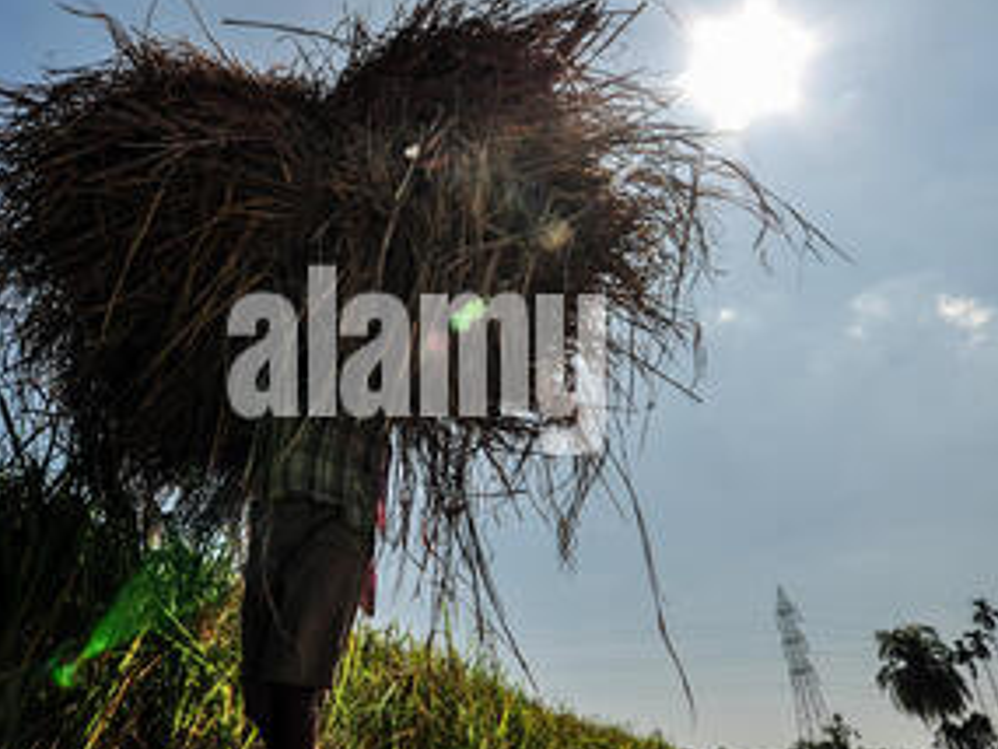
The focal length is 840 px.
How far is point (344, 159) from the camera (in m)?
2.132
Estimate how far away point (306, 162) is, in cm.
211.3
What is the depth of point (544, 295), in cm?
227.1
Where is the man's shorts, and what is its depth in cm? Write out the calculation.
Pixel: (299, 593)
Opposite edges: (288, 684), (313, 502)
Size in pixels = √((313 - 288)² + (684 - 502)²) = 184 px
Physical size ≈ 44.0 cm
Distance from the camera = focal length × physical size / size in pixels = 840 × 44.0 / 184 = 200.9 cm
